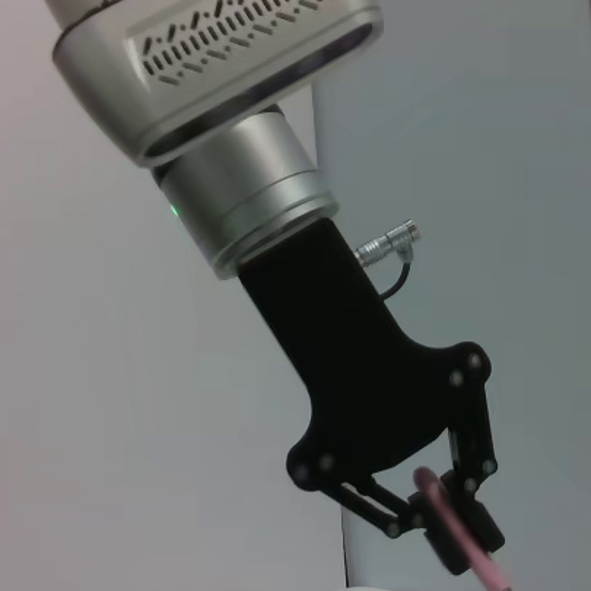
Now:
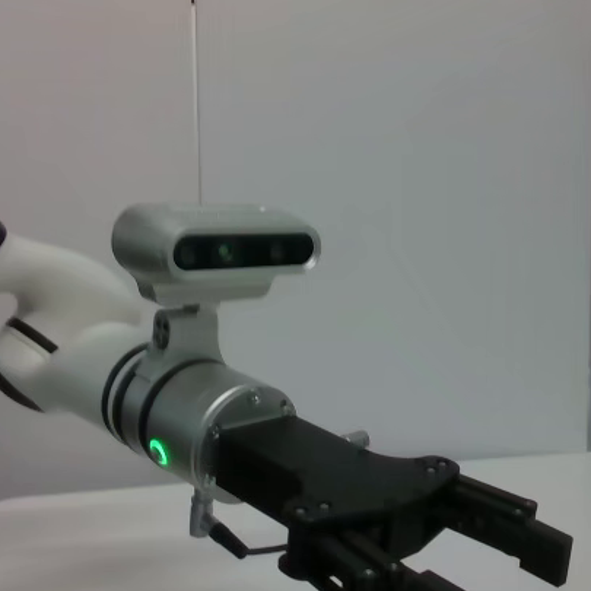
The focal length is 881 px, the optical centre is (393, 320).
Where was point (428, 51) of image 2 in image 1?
[158, 218]
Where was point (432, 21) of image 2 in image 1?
[160, 191]
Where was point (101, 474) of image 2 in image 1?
out of view
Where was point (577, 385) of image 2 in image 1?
[324, 525]
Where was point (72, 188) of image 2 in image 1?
out of view
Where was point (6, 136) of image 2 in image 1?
out of view
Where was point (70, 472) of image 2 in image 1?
out of view
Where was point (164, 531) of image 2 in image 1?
out of view
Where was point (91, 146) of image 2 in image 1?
out of view
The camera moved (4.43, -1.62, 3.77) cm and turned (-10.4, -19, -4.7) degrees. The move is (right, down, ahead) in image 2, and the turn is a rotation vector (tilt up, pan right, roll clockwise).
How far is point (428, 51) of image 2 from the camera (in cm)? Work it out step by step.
Same point in image 1: (158, 218)
Lens distortion: small
Without the rotation = (158, 218) rotated by (10.4, 19, 4.7) degrees = (469, 48)
Disparity in x = 469 − 428 = 41 px
Pixels from centre = 469 − 393 = 76 px
Depth = (focal length × move right − pixels from centre × move ahead) / disparity = (881 × 4.43 − 76 × 3.77) / 41 = (3902.83 − 286.52) / 41 = 3616.31 / 41 = 88.2 cm
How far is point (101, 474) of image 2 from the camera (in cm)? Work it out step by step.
Same point in image 1: out of view, so can't triangulate
Depth ≈ 81.2 cm
